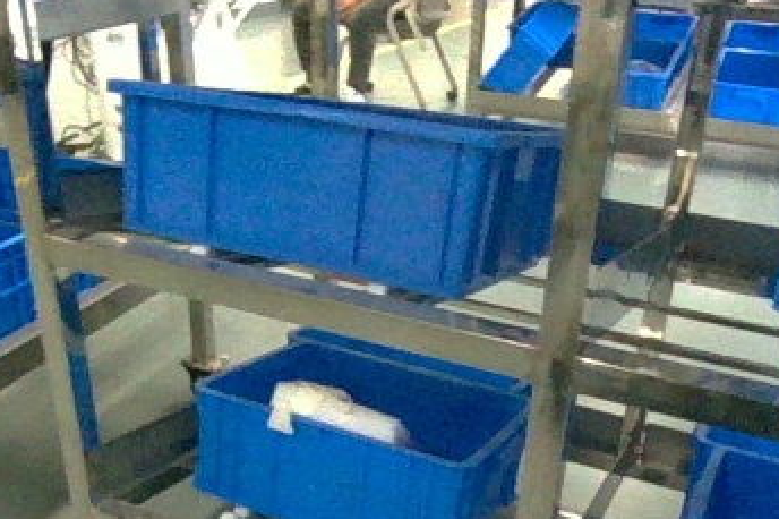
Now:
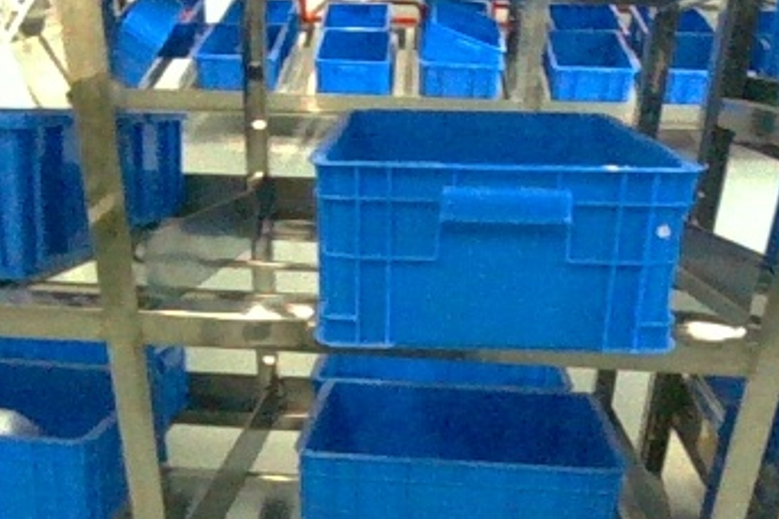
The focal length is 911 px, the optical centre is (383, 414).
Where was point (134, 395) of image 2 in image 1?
[547, 441]
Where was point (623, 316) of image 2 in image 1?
out of view
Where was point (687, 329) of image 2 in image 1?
out of view
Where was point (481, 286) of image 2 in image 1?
out of view
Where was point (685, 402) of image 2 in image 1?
out of view
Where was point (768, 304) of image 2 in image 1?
out of view
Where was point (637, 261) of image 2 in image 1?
out of view
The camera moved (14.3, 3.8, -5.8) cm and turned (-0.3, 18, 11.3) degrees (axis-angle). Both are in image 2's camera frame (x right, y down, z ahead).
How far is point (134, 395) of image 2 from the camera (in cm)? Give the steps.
Same point in image 1: (547, 441)
Lens distortion: small
Without the rotation = (547, 441) rotated by (0.3, -18, -11.3) degrees = (262, 432)
Shift in x = 262 - 134 = 128 px
Pixels from centre = 262 - 383 = -121 px
Depth = (focal length * move right - pixels from centre * move ahead) / shift = (911 * 14.3 - (-121) * (-5.8)) / 128 = (13027.3 - 701.8) / 128 = 12325.5 / 128 = 96.3 cm
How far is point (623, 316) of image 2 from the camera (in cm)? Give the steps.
Same point in image 1: out of view, so can't triangulate
Depth by eye ≈ 78.7 cm
